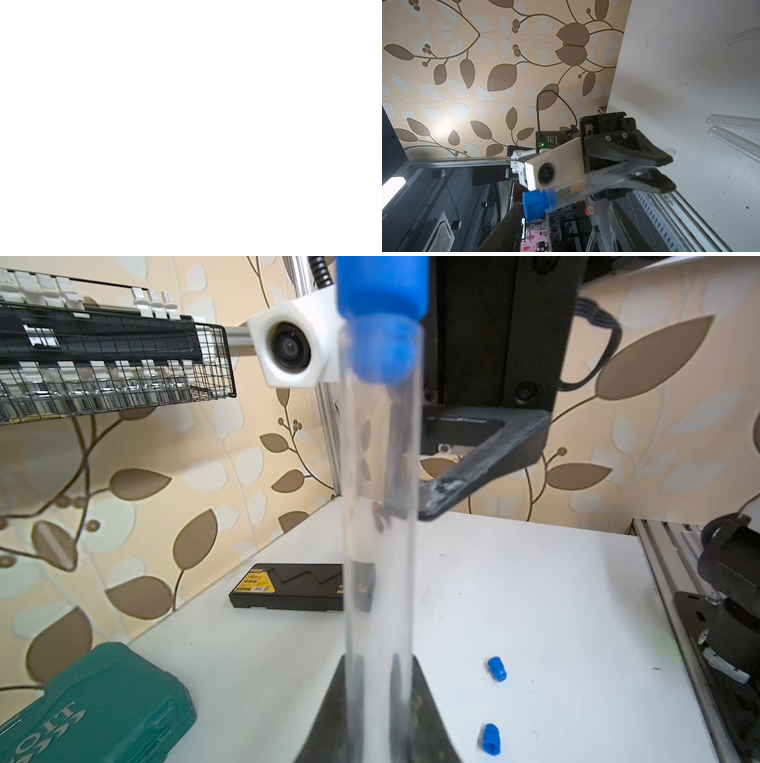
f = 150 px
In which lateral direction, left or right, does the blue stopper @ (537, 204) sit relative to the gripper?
left
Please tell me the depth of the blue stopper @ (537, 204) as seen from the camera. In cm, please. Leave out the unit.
9.5
